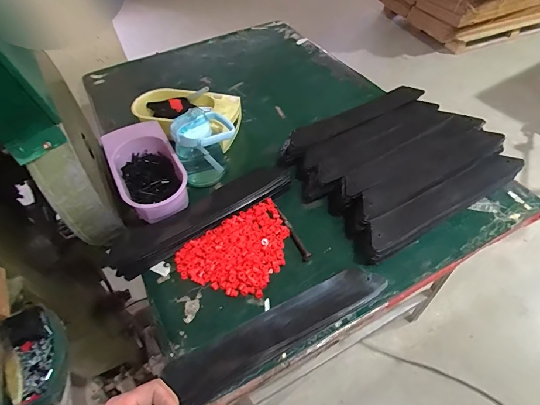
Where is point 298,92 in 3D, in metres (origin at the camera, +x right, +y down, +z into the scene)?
(0.093, -0.362, 1.105)

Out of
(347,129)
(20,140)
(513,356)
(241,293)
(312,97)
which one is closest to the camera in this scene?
(20,140)

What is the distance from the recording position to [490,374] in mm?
1227

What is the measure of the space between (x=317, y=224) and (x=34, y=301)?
0.60m

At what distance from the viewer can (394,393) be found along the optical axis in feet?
3.96

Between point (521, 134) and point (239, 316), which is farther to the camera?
point (521, 134)

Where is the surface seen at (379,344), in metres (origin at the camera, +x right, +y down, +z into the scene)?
(0.431, 0.556, 1.311)

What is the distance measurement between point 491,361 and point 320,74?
48.41 inches

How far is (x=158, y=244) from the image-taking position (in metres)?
0.63

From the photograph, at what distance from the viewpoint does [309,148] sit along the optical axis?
80.5 cm

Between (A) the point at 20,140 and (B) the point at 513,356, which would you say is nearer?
(A) the point at 20,140

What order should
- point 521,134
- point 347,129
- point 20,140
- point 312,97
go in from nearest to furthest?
point 20,140, point 347,129, point 312,97, point 521,134

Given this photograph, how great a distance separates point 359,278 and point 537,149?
2.04 meters

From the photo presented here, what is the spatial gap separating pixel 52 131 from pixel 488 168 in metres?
0.86

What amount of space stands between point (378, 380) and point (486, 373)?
396 millimetres

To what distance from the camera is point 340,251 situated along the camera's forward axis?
2.270ft

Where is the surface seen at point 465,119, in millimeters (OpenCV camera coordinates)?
(482, -205, 824)

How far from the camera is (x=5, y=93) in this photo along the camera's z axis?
41.6 cm

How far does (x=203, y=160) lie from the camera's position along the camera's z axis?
847 millimetres

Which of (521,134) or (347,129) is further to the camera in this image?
(521,134)

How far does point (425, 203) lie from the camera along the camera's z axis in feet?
2.23

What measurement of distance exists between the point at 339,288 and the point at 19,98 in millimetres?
548

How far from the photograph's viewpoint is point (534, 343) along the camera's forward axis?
4.131 feet
